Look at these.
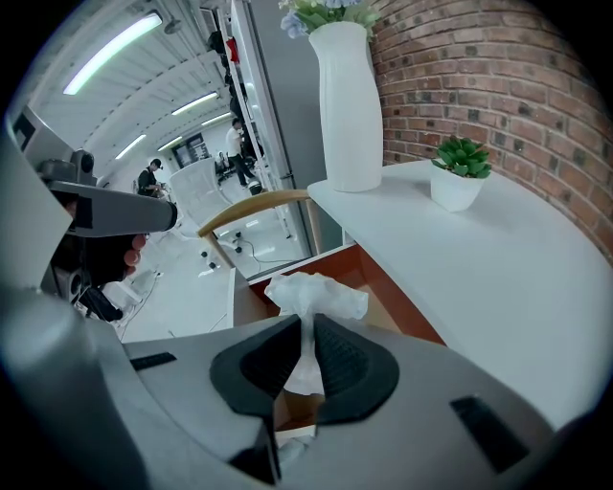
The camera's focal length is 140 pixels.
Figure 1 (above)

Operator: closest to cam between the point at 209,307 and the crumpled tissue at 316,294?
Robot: The crumpled tissue at 316,294 is nearer.
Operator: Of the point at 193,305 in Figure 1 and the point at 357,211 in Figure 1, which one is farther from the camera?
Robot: The point at 193,305 in Figure 1 is farther.
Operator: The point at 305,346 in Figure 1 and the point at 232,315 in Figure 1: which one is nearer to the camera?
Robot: The point at 305,346 in Figure 1 is the nearer one.
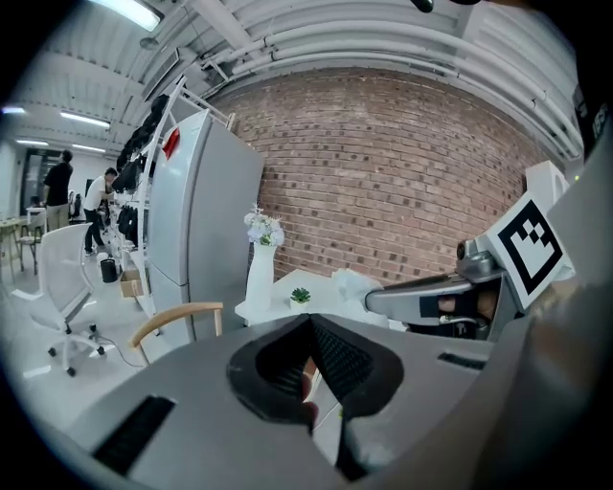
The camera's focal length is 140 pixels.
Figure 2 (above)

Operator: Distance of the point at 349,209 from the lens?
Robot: It's roughly 0.899 m from the lens.
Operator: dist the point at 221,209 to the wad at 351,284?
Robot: Best guess: 0.830 m.
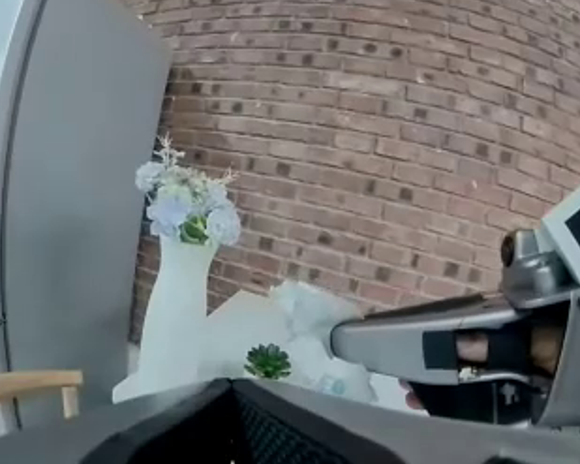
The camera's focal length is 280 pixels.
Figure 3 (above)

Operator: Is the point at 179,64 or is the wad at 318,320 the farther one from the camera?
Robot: Probably the point at 179,64.
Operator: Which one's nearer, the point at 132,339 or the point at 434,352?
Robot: The closer one is the point at 434,352.
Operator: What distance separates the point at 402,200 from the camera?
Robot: It's about 0.828 m away.
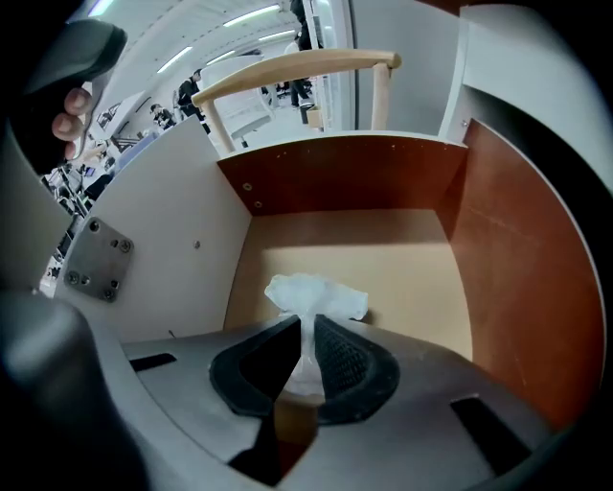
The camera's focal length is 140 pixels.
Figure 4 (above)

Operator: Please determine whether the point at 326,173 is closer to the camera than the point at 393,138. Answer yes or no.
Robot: No.
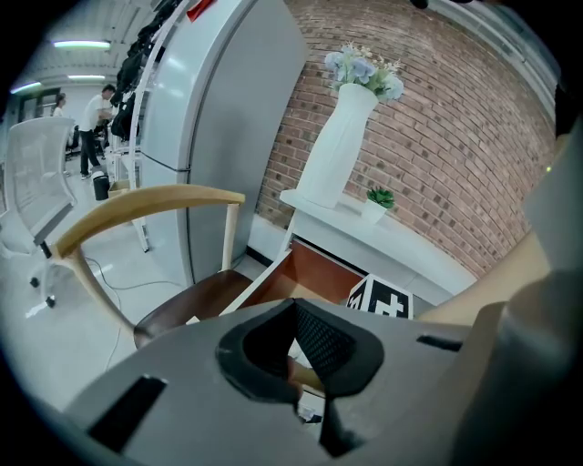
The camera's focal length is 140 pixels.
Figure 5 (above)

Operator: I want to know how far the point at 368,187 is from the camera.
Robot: The point at 368,187 sits about 0.692 m away.
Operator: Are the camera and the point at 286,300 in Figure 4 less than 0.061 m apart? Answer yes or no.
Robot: No.
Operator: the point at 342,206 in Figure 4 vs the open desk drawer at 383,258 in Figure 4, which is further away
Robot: I'd go with the point at 342,206 in Figure 4.
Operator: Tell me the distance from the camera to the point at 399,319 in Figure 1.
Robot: Somewhere near 0.250 m.
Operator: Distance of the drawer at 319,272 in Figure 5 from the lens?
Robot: Estimated at 0.360 m.
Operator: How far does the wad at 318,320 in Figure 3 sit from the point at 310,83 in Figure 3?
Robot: About 0.847 m, straight-line.
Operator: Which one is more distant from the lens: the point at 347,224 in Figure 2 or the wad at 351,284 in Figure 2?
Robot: The point at 347,224 in Figure 2, by depth.
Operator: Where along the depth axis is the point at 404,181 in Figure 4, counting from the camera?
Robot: Depth: 0.138 m.
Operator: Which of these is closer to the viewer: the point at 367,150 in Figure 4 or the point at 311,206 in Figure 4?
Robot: Closer: the point at 367,150 in Figure 4
